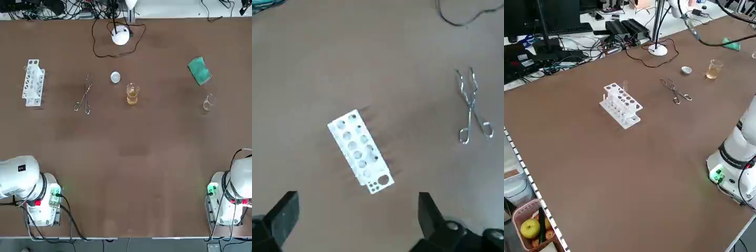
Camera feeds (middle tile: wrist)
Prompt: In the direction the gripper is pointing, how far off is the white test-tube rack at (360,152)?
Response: About 374 millimeters, forward only.

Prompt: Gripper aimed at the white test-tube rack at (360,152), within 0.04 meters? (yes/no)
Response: no

